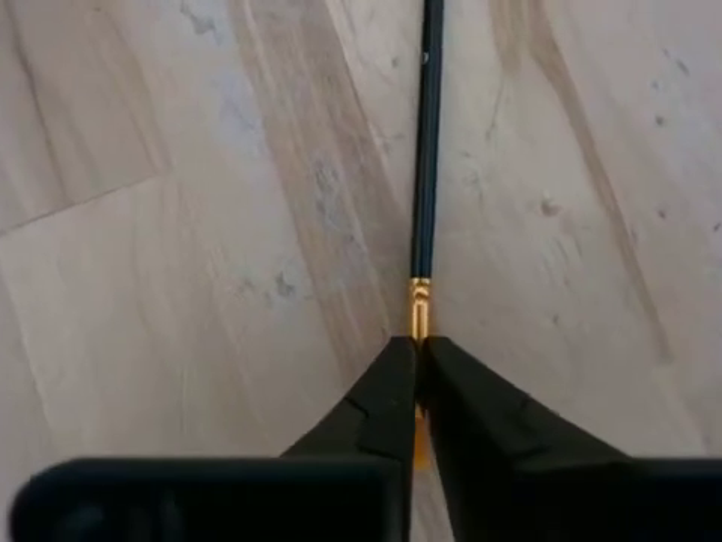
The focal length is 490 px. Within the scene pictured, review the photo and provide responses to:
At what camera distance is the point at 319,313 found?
0.081 m

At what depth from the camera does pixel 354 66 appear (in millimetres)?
80

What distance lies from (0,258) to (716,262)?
0.118 meters

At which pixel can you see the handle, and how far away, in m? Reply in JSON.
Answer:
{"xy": [427, 121], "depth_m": 0.080}

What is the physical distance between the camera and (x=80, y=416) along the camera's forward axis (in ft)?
0.266

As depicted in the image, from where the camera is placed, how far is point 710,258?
3.16 inches

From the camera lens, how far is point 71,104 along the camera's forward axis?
0.263ft

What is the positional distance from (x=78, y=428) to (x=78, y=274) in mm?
25

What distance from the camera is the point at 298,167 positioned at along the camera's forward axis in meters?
0.080

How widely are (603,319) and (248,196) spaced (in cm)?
6.2

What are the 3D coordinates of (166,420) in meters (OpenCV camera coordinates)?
(-0.032, 0.025, 0.081)

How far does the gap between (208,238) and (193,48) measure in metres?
0.031

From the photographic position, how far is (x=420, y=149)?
8.0 cm

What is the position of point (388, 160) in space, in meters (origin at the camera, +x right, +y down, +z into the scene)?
(0.005, -0.018, 0.081)

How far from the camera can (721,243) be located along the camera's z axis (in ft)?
0.263
